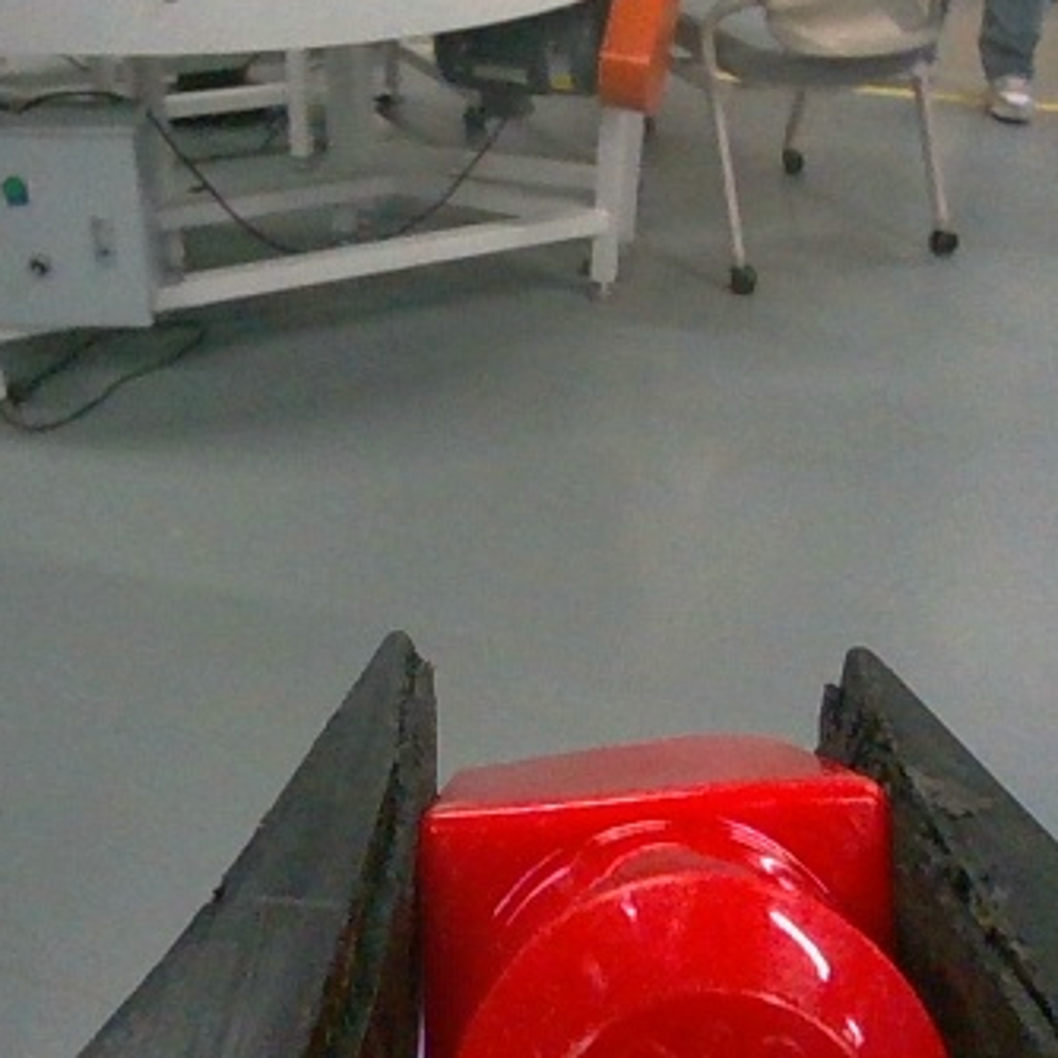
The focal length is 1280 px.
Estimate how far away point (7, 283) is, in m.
1.867
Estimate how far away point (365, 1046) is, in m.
0.070
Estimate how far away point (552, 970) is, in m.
0.066
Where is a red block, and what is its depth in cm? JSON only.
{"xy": [663, 923], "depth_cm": 7.0}
